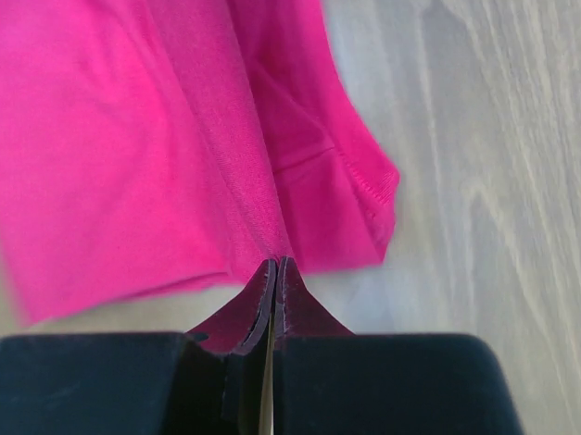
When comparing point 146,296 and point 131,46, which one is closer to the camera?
point 131,46

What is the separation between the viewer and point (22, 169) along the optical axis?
0.220 meters

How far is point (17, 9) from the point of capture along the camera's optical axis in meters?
0.203

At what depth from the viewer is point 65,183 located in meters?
0.219

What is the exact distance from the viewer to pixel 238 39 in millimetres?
183

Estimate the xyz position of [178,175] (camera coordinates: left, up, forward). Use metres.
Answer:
(0.064, 0.024, 0.209)

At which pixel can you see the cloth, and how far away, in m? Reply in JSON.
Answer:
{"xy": [160, 152], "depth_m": 0.208}

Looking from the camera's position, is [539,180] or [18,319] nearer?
[539,180]

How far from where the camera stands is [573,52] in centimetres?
19.8

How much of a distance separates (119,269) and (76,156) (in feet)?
0.236

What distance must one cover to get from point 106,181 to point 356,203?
0.481 ft

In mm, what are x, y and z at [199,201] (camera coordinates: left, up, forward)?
(51, 9, 208)

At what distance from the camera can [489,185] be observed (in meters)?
0.210

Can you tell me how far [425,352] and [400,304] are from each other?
0.203 metres

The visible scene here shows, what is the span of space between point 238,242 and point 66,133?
12.1 cm

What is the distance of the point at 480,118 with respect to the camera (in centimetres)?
20.5

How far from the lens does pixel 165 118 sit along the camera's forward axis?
0.664 ft

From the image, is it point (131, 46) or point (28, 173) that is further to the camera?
point (28, 173)
